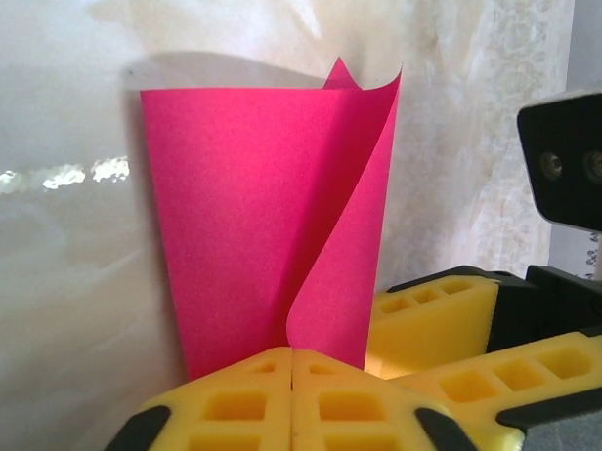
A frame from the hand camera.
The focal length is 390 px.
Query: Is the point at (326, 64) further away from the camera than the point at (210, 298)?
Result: Yes.
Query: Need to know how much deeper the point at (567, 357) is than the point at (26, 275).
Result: 2.5 centimeters.
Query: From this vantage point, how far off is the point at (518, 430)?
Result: 6.7 centimeters.
